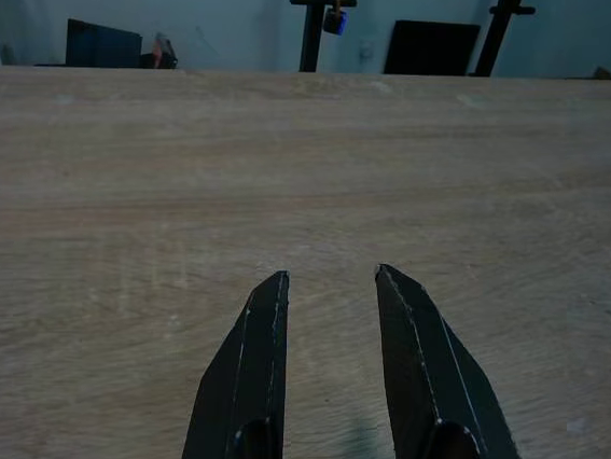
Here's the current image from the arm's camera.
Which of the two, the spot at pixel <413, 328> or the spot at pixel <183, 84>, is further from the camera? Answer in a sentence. It's the spot at pixel <183, 84>.
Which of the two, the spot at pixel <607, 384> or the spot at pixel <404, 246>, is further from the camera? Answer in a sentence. It's the spot at pixel <404, 246>.
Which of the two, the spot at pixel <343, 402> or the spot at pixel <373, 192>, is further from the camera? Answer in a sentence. It's the spot at pixel <373, 192>.
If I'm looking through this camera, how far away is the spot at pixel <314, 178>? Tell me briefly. Roughly 30.6 cm.
